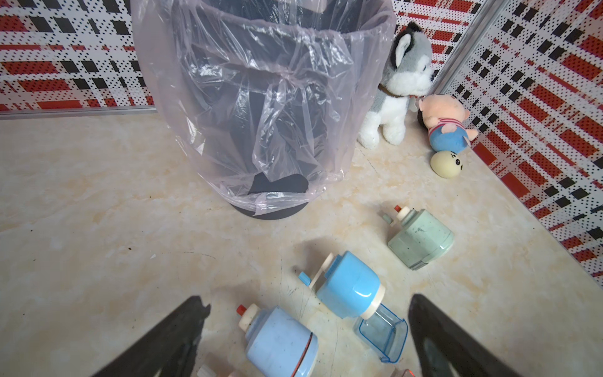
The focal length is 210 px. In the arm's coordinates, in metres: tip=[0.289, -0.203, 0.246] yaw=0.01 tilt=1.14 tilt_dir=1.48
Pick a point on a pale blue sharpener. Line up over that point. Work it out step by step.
Pale blue sharpener: pixel (280, 339)
Where the gripper would land: (274, 338)
Gap right in the image ≈ 0.006 m
Gap up in the image ≈ -0.001 m
Image right, in the arm's axes = (cos(yaw), sin(yaw)) = (cos(0.01), sin(0.01)) = (1.000, 0.010)
Image up, in the arm's axes = (-sin(yaw), cos(yaw)) = (-0.010, 1.000)
Move = gap right * image right + gap up * image up = 0.006 * (1.000, 0.010) + (-0.001) * (-0.010, 1.000) = (0.006, -0.001) m
Goal = tip + move = (0.289, -0.203) + (0.006, -0.001) = (0.295, -0.204) m
Length of the move = sqrt(0.006^2 + (-0.001)^2) = 0.006 m
Lined up before the move (within 0.02 m)? 0.006 < 0.02, so yes
